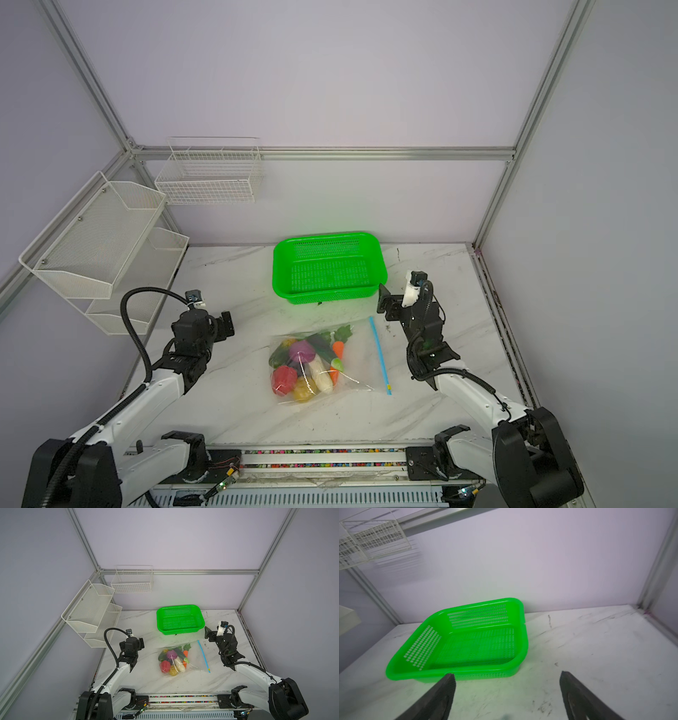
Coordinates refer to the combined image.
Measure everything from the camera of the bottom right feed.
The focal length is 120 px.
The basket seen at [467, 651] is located 0.354 metres from the end effector's fingertips.
